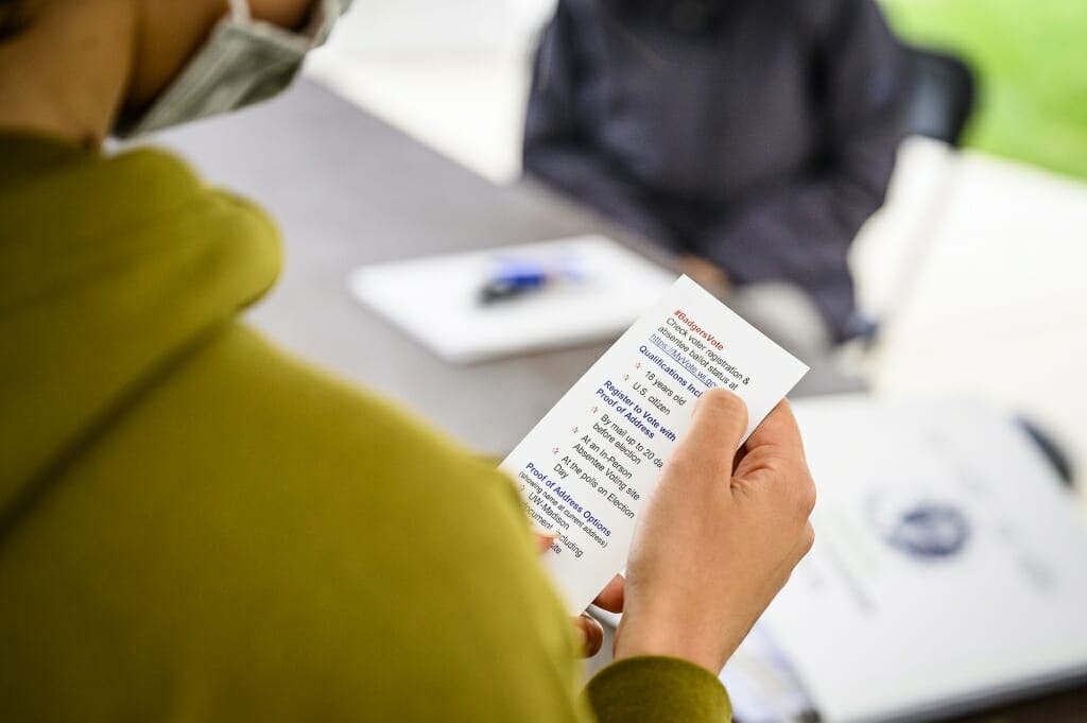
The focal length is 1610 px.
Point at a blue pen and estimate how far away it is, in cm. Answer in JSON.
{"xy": [518, 279], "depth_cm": 123.0}
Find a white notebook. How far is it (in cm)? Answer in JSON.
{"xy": [521, 317], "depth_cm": 118.8}
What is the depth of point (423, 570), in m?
0.600
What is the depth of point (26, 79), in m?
0.682
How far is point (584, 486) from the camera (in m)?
0.753
